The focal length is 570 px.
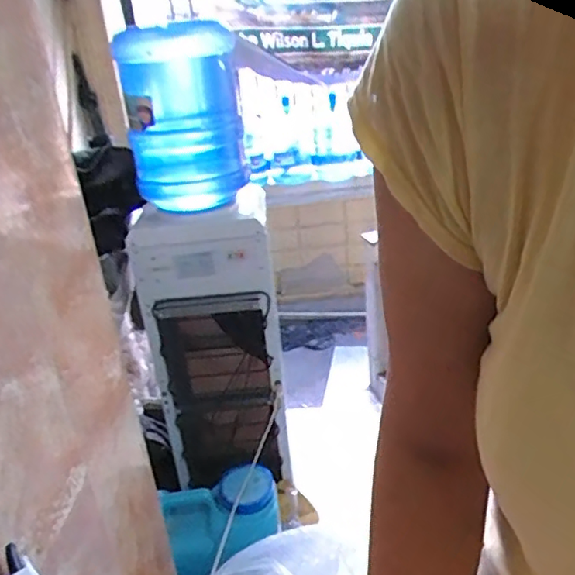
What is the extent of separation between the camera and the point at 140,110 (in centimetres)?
118.7

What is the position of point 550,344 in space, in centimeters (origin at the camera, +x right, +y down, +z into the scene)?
(10.3, 2.2, 22.5)

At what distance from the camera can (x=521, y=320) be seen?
237 mm

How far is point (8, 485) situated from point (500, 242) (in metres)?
0.56

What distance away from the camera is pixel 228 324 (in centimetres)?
135.4

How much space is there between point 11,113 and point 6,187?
0.09m

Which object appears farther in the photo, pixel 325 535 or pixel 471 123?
pixel 325 535

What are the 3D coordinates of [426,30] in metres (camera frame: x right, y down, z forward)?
(0.056, -0.103, 0.230)

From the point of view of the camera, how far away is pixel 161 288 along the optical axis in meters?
1.29

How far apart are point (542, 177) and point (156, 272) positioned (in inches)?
44.39

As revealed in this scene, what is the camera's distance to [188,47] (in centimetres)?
107.6

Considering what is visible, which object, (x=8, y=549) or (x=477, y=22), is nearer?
(x=477, y=22)

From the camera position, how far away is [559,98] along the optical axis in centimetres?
20.9

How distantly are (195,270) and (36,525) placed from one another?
2.321 feet

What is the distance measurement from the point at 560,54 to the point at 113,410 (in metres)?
0.82

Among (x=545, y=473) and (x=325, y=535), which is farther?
(x=325, y=535)

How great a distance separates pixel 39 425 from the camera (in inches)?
26.08

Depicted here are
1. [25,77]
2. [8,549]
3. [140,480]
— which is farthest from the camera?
[140,480]

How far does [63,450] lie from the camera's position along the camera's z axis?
2.363 ft

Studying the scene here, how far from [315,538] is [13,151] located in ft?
2.63

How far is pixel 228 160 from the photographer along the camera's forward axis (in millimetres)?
1247

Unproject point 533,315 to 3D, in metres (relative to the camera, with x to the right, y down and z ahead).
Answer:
(0.098, 0.011, 0.230)

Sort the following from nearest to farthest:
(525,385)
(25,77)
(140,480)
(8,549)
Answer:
(525,385)
(8,549)
(25,77)
(140,480)
